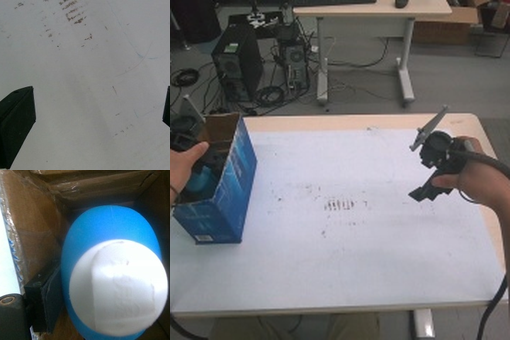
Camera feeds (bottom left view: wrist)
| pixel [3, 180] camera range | 2.9 inches. |
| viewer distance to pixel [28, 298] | 2.6 inches. |
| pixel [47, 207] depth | 4.8 inches. |
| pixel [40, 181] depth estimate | 4.5 inches. |
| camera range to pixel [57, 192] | 5.5 inches. |
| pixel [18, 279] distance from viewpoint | 2.7 inches. |
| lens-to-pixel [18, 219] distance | 3.1 inches. |
